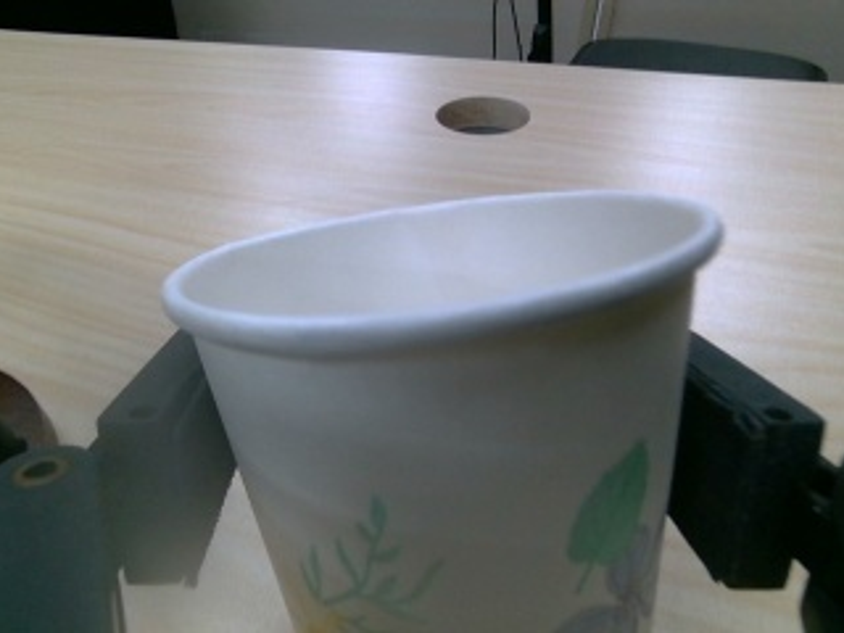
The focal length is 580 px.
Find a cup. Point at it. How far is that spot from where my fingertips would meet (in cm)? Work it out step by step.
Where the fingertips would meet: pixel (424, 349), depth ≈ 11.2 cm
Cup: pixel (444, 341), depth ≈ 5.0 cm
Forward = object depth - fingertip depth = 5.0 - 11.2 = -6.2 cm
Right of the fingertips ≈ -0.3 cm
Down from the fingertips ≈ -0.4 cm
Distance = √(forward² + right² + down²) = √((-6.2)² + (-0.3)² + (-0.4)²) = 6.2 cm
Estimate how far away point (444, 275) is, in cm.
9.8
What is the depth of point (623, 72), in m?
0.34
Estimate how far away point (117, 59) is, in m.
0.41
